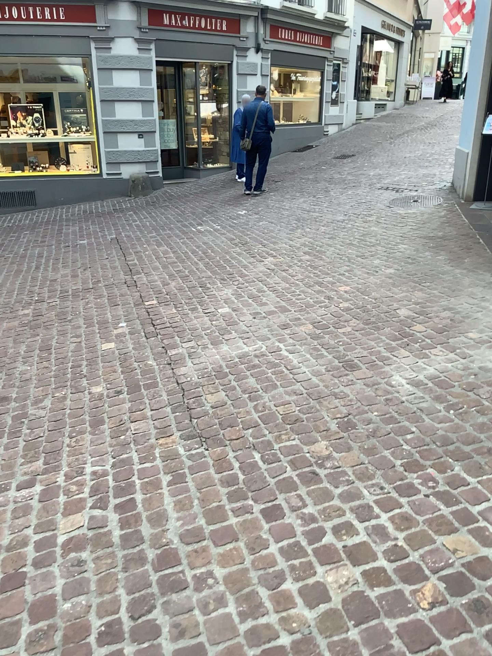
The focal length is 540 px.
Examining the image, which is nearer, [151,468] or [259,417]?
[151,468]

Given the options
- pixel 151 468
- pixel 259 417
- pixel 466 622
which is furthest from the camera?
pixel 259 417

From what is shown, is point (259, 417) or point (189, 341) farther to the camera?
point (189, 341)

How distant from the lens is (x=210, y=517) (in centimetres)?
211

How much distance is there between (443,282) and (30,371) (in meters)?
3.19

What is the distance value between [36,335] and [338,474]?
2.89 m

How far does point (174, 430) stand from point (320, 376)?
89 cm

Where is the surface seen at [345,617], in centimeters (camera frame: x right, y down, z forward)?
(30, 89, 163)

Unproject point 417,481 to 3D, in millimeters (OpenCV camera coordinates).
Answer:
(685, 638, 2160)

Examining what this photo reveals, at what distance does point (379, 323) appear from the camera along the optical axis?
3715 mm

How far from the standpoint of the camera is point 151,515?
2150 mm

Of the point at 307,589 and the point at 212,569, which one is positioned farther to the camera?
the point at 212,569

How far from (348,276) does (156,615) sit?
349 cm

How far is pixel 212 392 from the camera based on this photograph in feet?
10.0

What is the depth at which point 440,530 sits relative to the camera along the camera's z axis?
191 centimetres

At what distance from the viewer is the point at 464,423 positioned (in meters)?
2.52

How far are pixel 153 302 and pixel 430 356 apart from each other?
7.78 ft

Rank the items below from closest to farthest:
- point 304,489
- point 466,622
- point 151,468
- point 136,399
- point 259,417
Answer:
point 466,622
point 304,489
point 151,468
point 259,417
point 136,399

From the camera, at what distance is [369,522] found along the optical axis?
1983 mm

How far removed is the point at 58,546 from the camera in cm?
206

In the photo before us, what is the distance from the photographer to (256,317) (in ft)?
13.3

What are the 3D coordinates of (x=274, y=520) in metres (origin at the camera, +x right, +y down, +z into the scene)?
(0.11, 0.75, 2.05)

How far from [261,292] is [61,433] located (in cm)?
221
